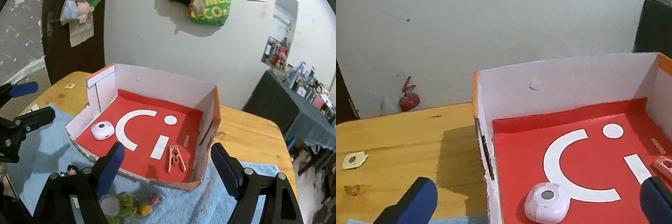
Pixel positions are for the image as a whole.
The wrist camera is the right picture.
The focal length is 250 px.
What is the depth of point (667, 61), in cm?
33.2
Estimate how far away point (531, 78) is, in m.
0.342
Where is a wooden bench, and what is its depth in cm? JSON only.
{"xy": [383, 151], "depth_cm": 35.4}
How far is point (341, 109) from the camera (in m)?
1.147
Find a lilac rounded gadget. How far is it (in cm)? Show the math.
Position in the image: (546, 206)
Endpoints: (526, 198), (569, 208)
Size in the image = √((569 − 526)² + (208 − 198)²) = 44 px
Actual size ≈ 4.6 cm
Depth = focal length × actual size / size in the image = 250 × 4.6 / 44 = 26.1 cm
